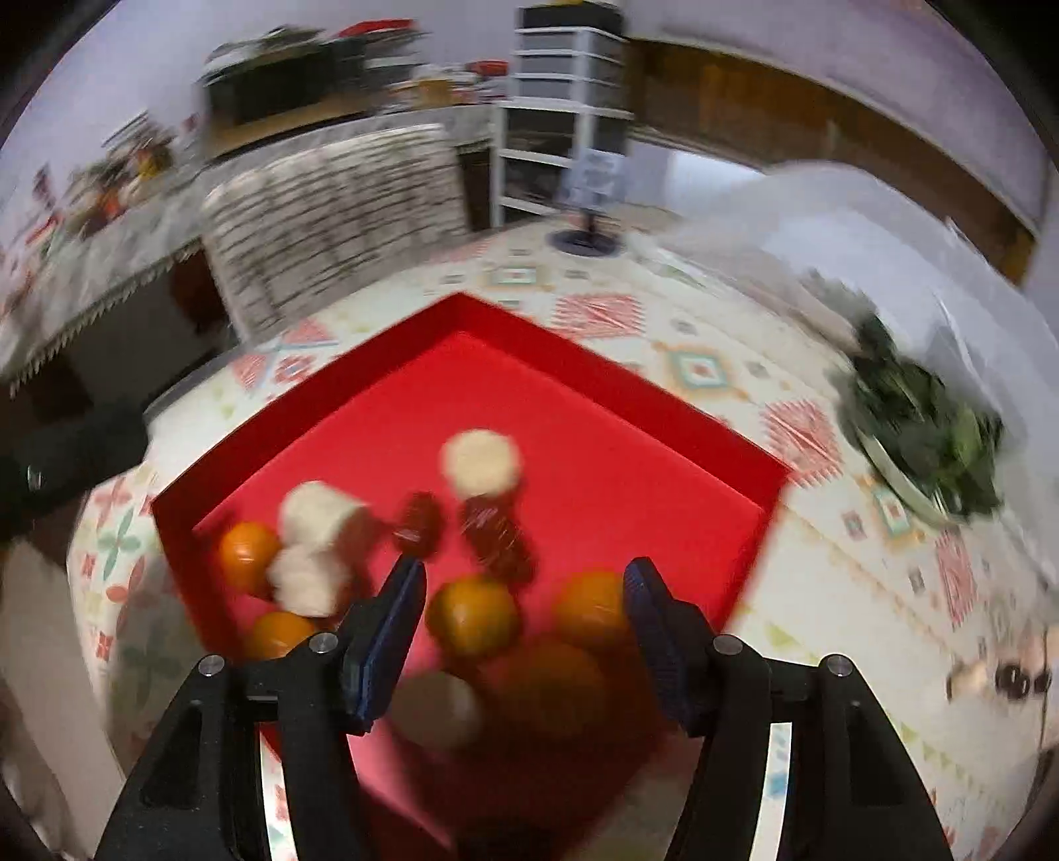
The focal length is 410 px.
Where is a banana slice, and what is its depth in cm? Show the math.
Location: (480, 461)
Edges: (441, 466), (520, 460)
Span in pixels = √((520 - 441)² + (466 - 460)²) = 79 px
True span ≈ 3.5 cm
Distance = focal length × true span / span in pixels = 410 × 3.5 / 79 = 18.2 cm
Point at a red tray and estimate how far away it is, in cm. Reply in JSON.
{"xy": [627, 470], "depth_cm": 20.7}
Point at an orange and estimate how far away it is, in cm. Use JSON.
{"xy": [248, 548], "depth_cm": 13.5}
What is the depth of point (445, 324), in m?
0.262
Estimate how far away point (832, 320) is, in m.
0.298
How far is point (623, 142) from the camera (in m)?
1.084
